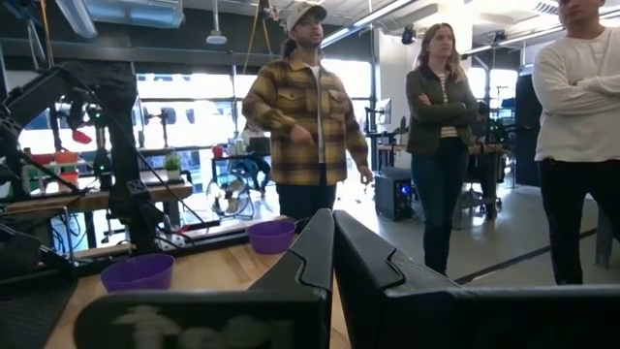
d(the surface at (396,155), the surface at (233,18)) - 3.17 metres
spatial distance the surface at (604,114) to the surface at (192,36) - 4.71 metres
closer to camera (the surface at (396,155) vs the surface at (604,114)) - the surface at (604,114)
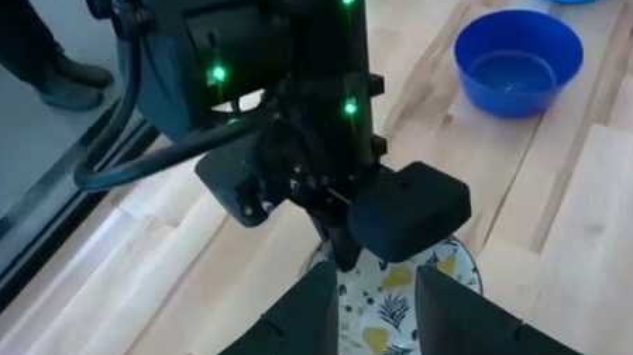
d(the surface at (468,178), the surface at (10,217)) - 1.75 metres
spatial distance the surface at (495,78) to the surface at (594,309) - 0.25 metres
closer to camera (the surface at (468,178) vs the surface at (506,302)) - the surface at (506,302)
